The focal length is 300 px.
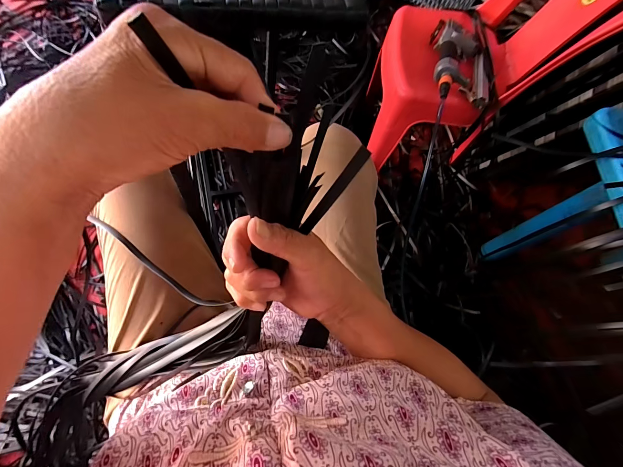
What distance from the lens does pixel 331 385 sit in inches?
8.85

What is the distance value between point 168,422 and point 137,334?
203 millimetres

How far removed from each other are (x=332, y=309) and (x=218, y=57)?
208mm

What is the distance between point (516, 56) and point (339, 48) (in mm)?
594

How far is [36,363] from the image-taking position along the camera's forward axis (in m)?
0.70

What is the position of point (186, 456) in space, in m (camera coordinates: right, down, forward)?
(-0.071, 0.128, 0.173)

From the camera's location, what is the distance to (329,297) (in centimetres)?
25.5

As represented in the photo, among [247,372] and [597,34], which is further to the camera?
[597,34]

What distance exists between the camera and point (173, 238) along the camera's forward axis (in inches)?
15.65

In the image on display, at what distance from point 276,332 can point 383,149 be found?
70.2 cm

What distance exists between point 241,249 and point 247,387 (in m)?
0.12

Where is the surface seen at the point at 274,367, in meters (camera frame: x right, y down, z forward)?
(-0.032, 0.117, 0.265)

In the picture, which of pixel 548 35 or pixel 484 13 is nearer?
pixel 548 35

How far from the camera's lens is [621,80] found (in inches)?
22.98

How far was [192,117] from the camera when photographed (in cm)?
13.6

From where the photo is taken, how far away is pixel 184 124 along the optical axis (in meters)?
0.13

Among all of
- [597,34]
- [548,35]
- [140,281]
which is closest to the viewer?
[140,281]

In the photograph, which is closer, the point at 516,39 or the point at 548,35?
the point at 548,35

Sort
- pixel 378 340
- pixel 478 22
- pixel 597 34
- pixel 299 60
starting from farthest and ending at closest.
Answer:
pixel 299 60
pixel 478 22
pixel 597 34
pixel 378 340

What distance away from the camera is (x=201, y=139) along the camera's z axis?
14.1 cm

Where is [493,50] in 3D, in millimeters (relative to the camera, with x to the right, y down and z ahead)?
(477, -479, 790)

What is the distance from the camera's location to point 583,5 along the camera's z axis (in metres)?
0.67
